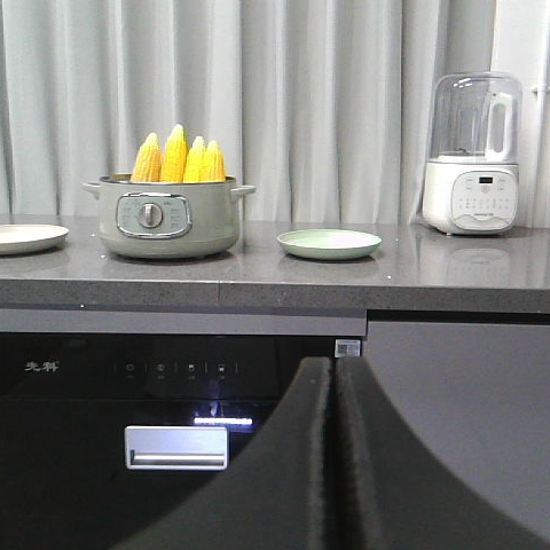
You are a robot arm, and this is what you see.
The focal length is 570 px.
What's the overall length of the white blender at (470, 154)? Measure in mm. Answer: 361 millimeters
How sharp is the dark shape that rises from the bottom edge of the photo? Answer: Blurry and out of focus
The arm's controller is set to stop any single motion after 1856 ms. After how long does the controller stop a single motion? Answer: It stops a single motion after 1856 ms.
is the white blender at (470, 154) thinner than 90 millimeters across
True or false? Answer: False
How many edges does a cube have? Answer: Twelve edges
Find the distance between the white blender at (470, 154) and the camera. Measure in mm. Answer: 1330 millimeters
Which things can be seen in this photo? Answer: There is an electric pot holding corn, two plates, a blender, a stone-look countertop, a black appliance front, a grey panel and a grey curtain.
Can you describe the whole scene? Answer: A dark speckled countertop stands in front of a pleated grey curtain, holding a pot with ears of corn in it, a couple of plates and a blender. Below the counter are a glossy black appliance front and a plain grey panel. A dark, blurry shape, probably part of the gripper, rises from the bottom edge.
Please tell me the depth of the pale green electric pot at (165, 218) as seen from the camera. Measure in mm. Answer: 918 millimeters
